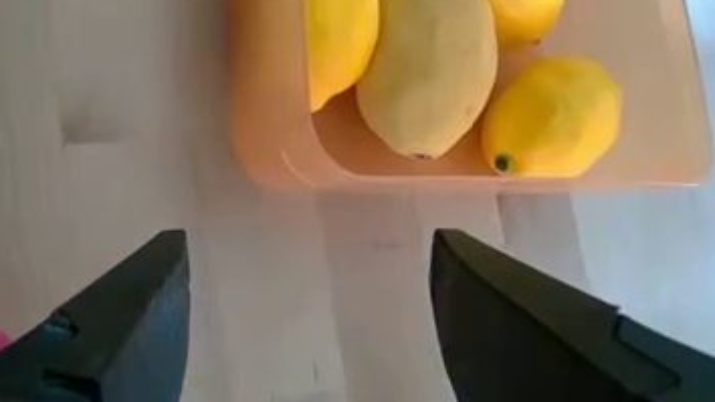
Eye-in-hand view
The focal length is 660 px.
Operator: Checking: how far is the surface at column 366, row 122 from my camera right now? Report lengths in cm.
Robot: Somewhere near 26.1 cm.
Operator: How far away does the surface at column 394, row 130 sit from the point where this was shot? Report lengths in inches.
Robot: Estimated at 10.1 in.
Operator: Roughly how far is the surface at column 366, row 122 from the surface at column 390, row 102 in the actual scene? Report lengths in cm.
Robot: Close to 1.5 cm.
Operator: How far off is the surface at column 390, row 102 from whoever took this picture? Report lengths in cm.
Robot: Looks like 25.1 cm.
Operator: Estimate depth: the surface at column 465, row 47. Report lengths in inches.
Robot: Around 9.7 in.
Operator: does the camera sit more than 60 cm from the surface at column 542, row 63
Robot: no
